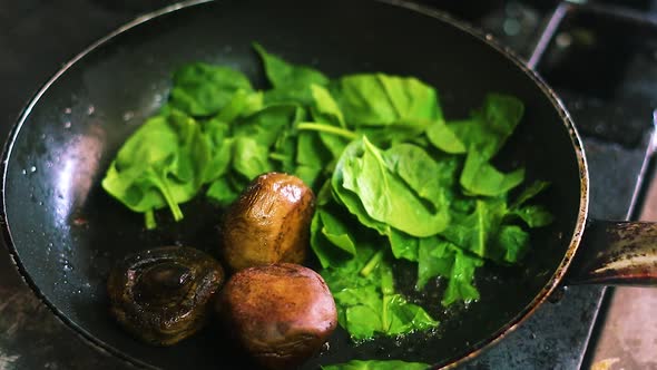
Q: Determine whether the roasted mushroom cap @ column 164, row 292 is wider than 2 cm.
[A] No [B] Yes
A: [B]
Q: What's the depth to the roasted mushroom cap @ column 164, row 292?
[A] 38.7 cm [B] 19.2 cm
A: [A]
